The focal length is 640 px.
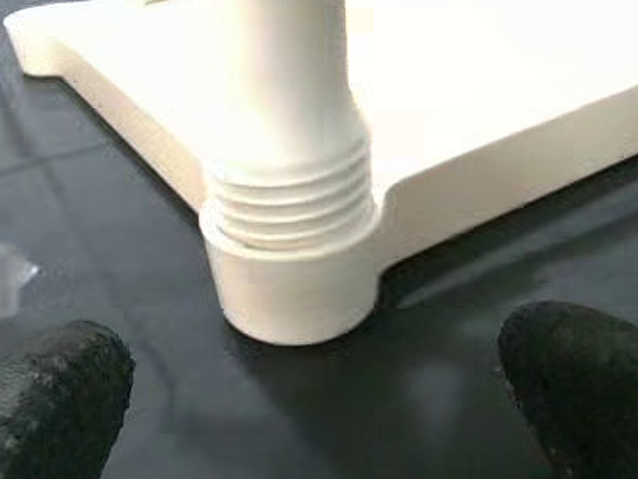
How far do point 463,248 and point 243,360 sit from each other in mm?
92

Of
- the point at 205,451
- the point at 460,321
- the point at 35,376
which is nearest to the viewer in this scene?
the point at 35,376

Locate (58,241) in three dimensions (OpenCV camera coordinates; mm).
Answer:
(-107, 1, 255)

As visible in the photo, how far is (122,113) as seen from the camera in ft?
1.02

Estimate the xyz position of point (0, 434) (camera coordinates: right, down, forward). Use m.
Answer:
(-0.034, 0.021, 0.064)

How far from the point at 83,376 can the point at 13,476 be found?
0.072 ft

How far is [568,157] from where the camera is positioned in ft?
0.82

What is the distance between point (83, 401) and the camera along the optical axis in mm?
81

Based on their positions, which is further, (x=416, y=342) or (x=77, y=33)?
(x=77, y=33)

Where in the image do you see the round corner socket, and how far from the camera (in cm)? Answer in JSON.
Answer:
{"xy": [293, 293], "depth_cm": 18.0}

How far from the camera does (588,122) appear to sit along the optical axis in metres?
0.25

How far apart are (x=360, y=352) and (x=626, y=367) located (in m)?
0.12

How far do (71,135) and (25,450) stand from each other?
1.006ft

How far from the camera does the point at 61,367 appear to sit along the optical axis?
0.258 ft

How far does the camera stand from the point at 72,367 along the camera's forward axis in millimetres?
81

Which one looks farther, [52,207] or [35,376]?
[52,207]

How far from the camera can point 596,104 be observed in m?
0.25

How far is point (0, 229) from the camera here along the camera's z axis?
0.27 metres
